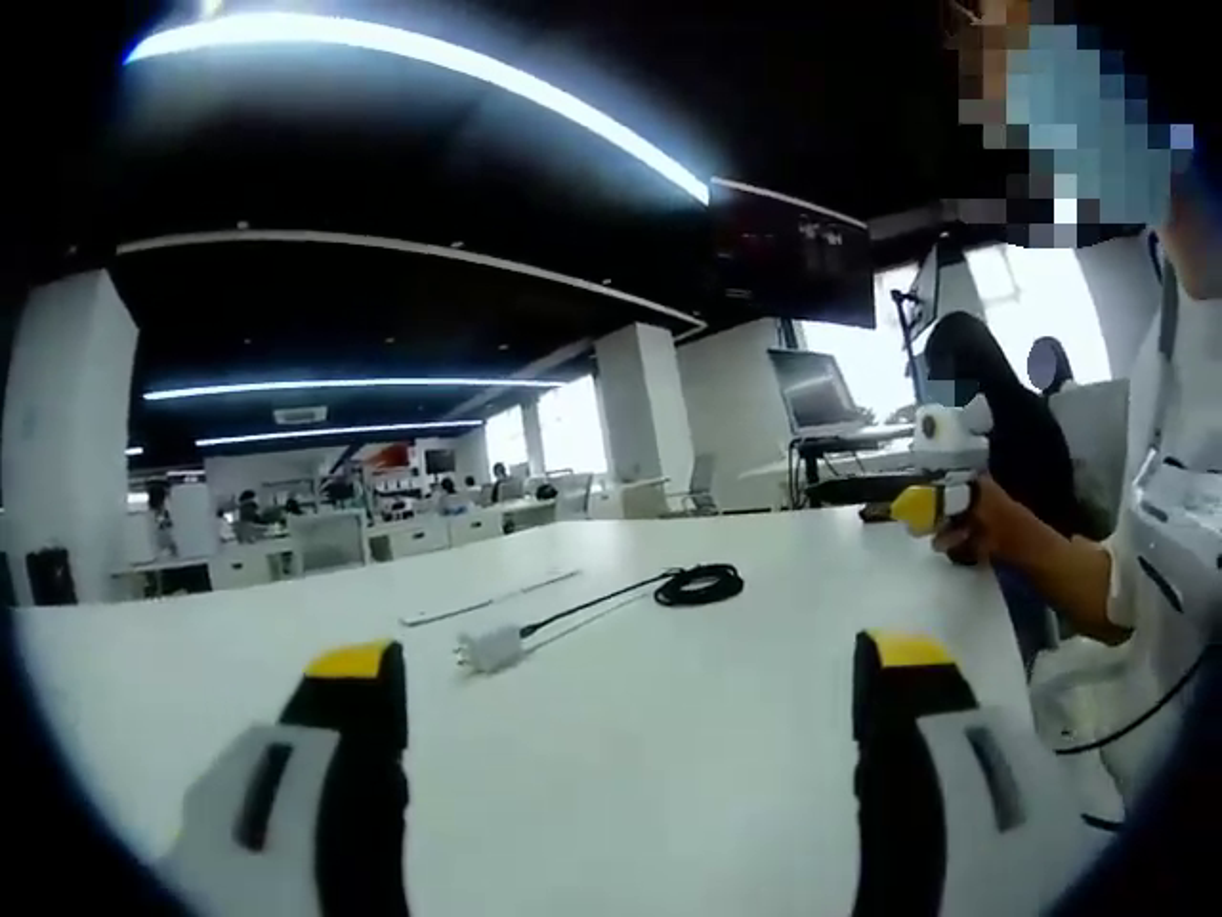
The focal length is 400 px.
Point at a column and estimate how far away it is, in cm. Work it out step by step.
Location: (638, 367)
Edge pixels: (604, 414), (684, 403)
Size in pixels = √((684 - 604)² + (414 - 403)²) = 81 px
Real size ≈ 99.6 cm
Distance = focal length · real size / size in pixels = 400 · 99.6 / 81 = 491.9 cm
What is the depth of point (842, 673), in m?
0.205
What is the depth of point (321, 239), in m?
1.864
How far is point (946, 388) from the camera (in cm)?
98.1
